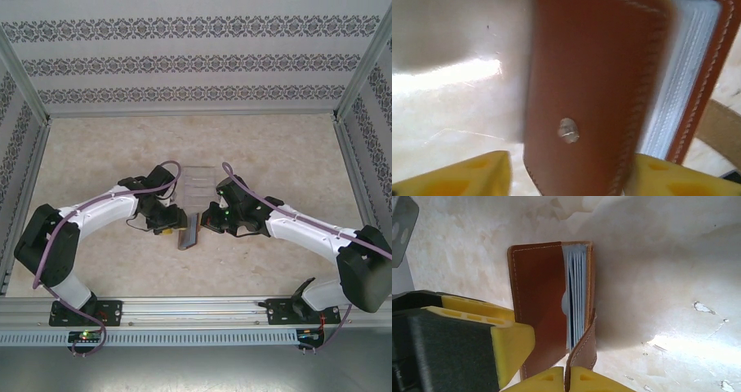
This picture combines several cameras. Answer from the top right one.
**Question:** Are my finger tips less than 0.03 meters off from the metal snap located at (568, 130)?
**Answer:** Yep.

